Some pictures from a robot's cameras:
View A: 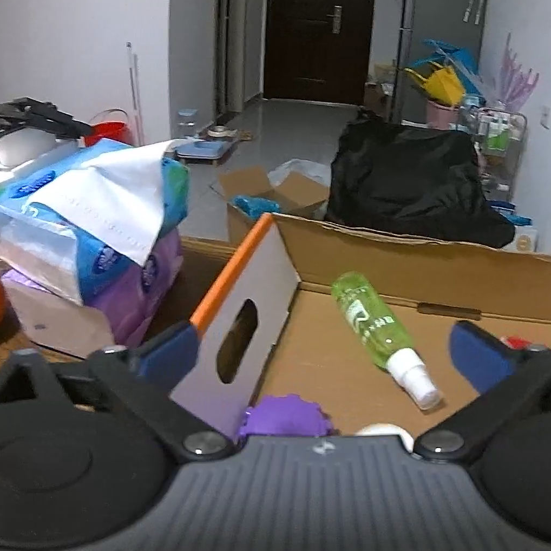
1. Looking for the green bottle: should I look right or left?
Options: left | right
right
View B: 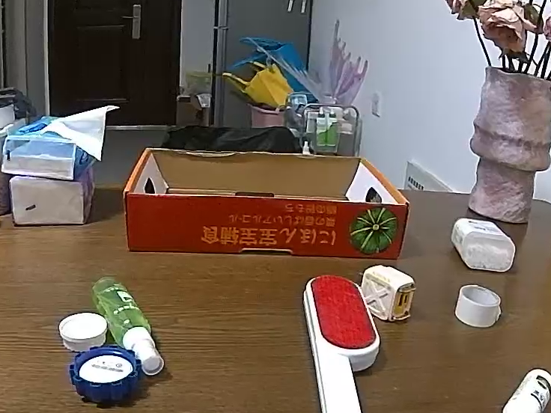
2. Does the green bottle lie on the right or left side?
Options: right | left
left
